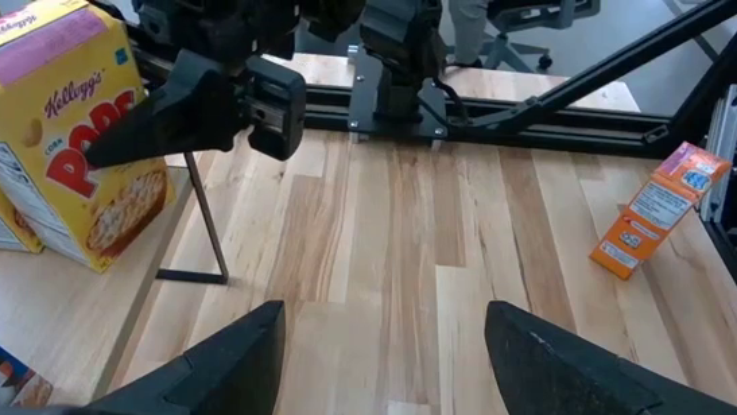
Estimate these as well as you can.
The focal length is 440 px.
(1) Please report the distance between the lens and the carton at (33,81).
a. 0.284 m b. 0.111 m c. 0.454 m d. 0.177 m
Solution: d
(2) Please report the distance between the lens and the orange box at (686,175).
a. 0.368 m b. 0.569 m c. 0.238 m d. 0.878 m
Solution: a
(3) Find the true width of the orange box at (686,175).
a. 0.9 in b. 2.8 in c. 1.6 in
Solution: c
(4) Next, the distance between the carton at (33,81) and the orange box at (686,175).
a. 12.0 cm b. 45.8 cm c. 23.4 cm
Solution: b
